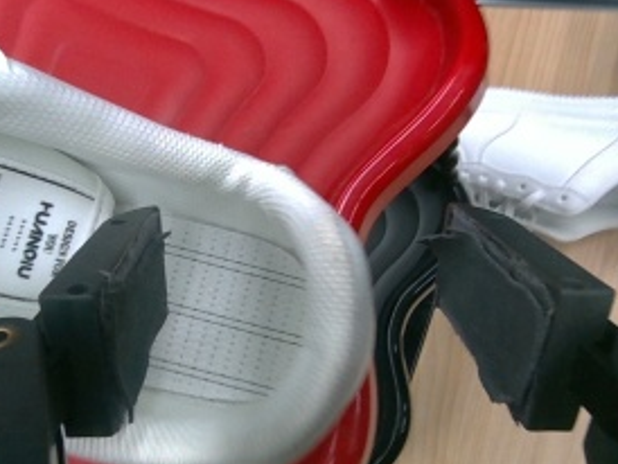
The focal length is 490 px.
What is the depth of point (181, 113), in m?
0.211
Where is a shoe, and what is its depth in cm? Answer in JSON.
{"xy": [585, 165], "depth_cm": 38.0}
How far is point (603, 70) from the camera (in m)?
0.490
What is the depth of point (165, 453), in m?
0.137
